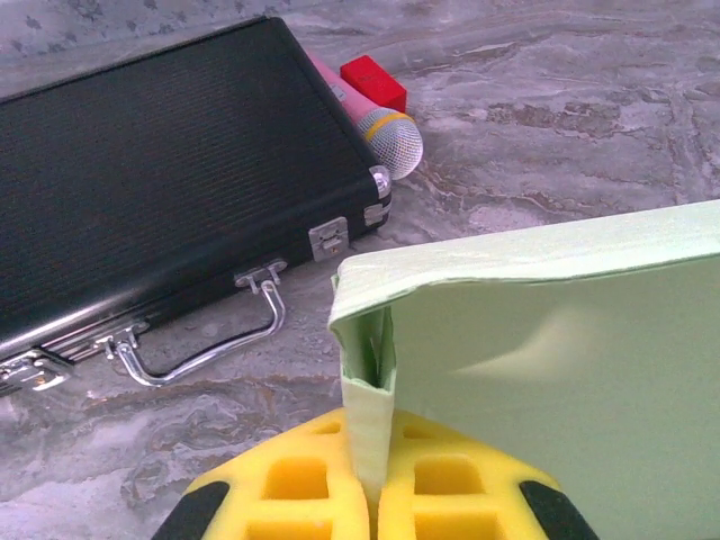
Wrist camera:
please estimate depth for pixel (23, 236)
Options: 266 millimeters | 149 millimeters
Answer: 266 millimeters
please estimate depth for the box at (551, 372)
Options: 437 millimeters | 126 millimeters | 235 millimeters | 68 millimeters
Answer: 126 millimeters
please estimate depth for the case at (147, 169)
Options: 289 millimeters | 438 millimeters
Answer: 289 millimeters
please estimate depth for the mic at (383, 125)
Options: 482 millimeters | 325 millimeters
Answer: 325 millimeters
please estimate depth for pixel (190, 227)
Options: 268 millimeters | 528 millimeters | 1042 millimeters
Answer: 268 millimeters
